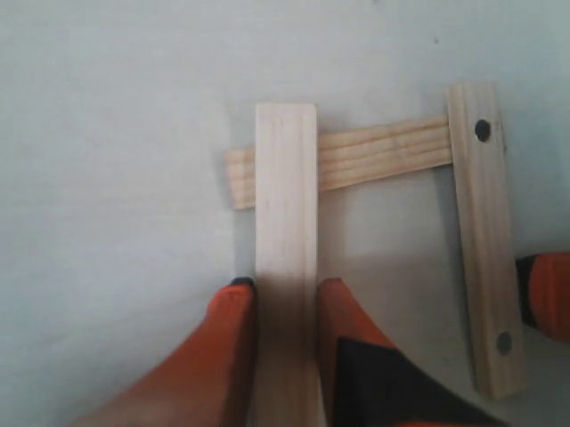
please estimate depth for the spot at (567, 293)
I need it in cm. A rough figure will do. ~14 cm.
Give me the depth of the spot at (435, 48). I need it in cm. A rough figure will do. ~16 cm.
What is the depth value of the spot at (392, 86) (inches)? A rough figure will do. ~6 in.
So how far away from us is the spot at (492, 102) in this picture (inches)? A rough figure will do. ~6 in.
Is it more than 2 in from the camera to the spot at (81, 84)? Yes.
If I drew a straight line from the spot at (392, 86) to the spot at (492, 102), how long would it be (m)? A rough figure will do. ~0.04 m.
